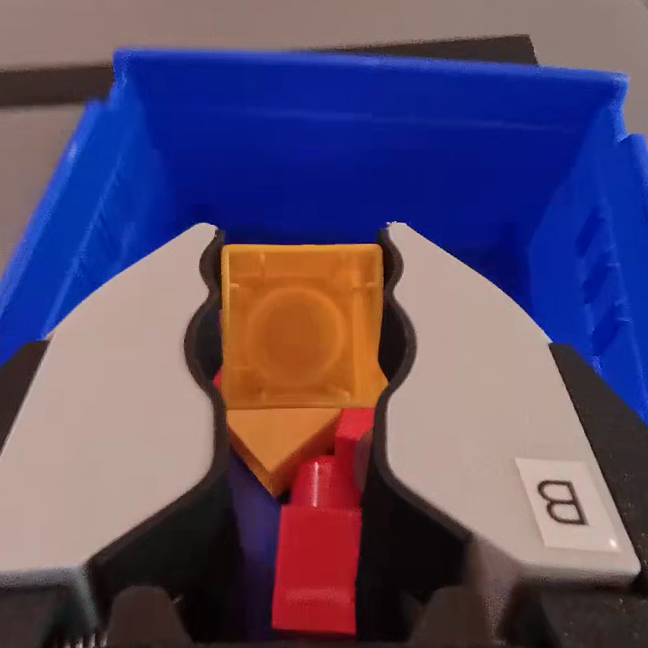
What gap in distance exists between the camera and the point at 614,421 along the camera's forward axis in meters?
0.083

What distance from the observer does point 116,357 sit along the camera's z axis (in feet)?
0.294

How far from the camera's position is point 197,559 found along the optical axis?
0.250ft

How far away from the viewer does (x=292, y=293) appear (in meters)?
0.119

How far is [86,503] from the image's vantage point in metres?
0.071

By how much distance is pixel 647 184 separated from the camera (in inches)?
8.17

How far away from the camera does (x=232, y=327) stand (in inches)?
4.70

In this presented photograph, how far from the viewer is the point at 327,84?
0.252 m
